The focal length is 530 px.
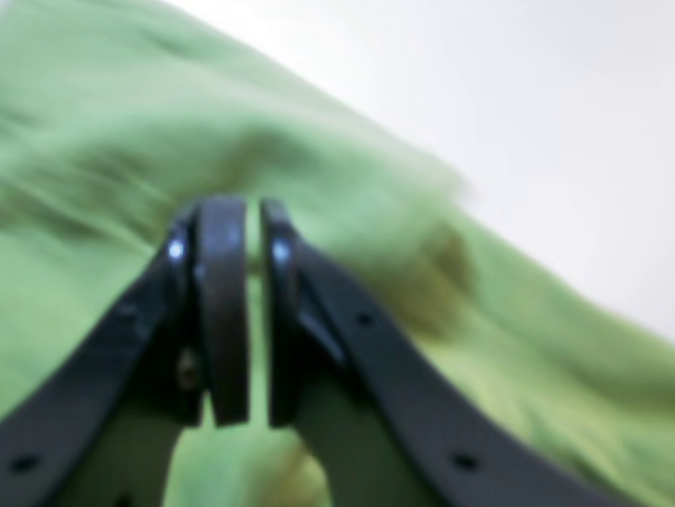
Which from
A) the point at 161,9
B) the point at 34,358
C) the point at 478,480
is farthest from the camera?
the point at 161,9

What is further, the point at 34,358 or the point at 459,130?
the point at 459,130

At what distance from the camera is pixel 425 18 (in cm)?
25.8

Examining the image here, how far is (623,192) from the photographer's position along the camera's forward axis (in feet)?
0.84

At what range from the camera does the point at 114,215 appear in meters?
0.21

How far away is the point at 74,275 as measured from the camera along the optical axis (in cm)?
20.3

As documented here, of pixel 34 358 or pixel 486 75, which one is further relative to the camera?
pixel 486 75

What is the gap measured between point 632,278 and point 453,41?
0.421 feet

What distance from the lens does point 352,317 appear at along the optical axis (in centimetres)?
8.4

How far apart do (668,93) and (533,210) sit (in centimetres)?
8.8

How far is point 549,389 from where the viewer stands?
0.23 meters

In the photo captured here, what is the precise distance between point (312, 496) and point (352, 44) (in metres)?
0.19

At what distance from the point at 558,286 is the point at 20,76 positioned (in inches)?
9.72

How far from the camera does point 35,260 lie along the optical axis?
201 mm

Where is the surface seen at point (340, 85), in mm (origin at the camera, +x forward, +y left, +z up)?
(242, 0, 74)

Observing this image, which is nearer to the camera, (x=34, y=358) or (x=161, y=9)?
(x=34, y=358)

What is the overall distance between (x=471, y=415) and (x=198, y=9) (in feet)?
0.75

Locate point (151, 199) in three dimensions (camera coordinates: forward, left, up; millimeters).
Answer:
(214, 77, 23)

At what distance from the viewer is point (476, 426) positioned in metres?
0.07

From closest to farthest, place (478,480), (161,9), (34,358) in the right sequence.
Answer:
(478,480) → (34,358) → (161,9)

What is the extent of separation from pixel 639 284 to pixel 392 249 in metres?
0.11

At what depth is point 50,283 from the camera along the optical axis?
200 millimetres

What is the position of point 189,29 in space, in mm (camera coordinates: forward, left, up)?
(237, 67, 101)
